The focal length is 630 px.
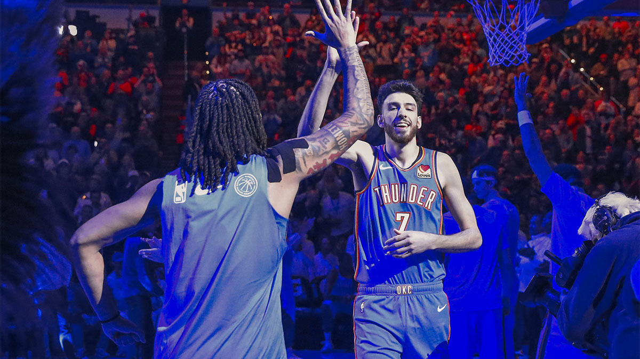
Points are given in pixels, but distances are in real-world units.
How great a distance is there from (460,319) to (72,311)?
4.31m

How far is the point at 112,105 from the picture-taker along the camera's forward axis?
12336 millimetres

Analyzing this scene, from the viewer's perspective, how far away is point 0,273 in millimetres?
1406

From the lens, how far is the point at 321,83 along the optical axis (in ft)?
11.1

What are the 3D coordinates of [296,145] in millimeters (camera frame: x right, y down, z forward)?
(-95, -136, 2531)

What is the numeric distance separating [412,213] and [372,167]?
39cm

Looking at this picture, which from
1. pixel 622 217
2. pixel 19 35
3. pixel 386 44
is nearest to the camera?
pixel 19 35

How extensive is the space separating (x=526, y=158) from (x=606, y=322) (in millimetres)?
8594

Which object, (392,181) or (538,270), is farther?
(538,270)

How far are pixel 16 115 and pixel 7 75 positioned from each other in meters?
0.08

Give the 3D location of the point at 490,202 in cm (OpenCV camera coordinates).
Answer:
(153, 21, 569)

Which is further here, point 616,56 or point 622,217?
point 616,56

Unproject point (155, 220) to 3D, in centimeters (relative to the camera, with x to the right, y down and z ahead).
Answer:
(-64, 16, 248)

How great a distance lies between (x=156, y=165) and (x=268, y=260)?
30.5 feet

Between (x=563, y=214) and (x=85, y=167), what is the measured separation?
8211 mm

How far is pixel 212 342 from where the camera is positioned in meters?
2.31

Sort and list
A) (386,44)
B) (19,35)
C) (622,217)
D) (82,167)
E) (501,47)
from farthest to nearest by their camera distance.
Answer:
(386,44)
(82,167)
(501,47)
(622,217)
(19,35)

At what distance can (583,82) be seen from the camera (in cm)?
1391

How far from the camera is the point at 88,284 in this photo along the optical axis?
2459 millimetres

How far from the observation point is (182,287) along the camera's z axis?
2361mm

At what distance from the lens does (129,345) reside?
718 centimetres

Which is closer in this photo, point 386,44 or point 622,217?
point 622,217

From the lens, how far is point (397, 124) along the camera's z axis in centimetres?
398
